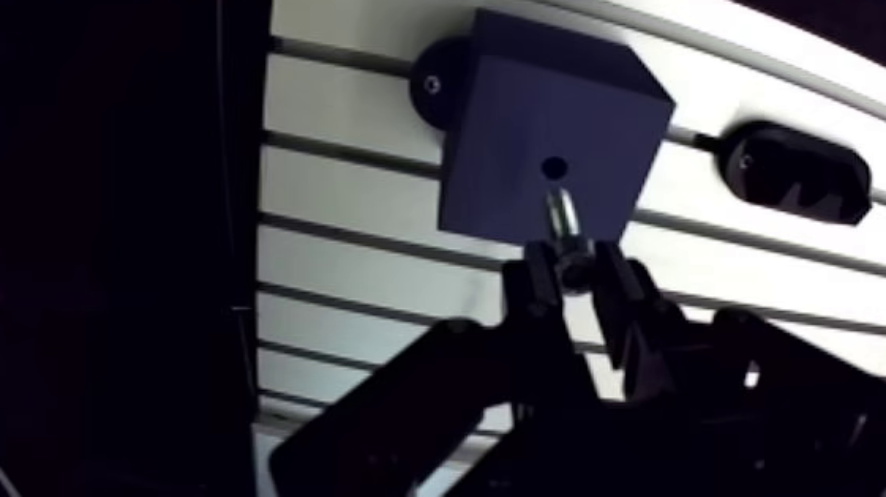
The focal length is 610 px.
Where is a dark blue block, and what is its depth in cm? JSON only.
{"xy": [569, 106], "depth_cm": 21.2}
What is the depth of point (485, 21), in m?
0.245
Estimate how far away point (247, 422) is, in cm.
42.8
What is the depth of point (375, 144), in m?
0.299
